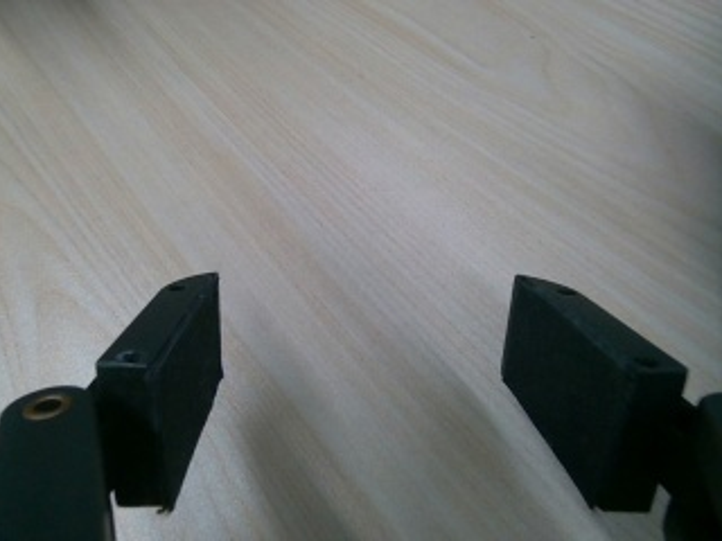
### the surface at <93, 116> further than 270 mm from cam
Nope.

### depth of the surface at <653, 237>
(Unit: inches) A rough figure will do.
Around 6 in.

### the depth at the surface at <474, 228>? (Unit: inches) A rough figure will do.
Around 6 in.

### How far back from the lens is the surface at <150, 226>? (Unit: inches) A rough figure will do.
Around 6 in.

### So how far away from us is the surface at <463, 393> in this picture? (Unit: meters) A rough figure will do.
Around 0.12 m.

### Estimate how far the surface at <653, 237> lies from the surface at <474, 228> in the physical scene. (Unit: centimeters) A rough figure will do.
Around 5 cm.

